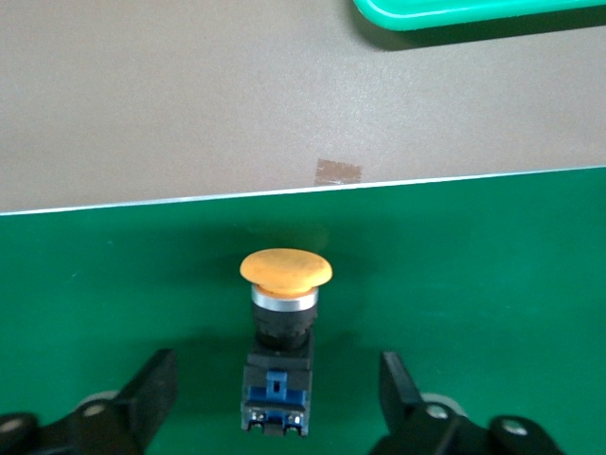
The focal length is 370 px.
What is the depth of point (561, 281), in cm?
17.3
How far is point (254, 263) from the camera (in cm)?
16.2
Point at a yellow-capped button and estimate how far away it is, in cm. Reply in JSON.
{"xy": [285, 272], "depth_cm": 15.6}
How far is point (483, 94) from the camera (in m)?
0.228
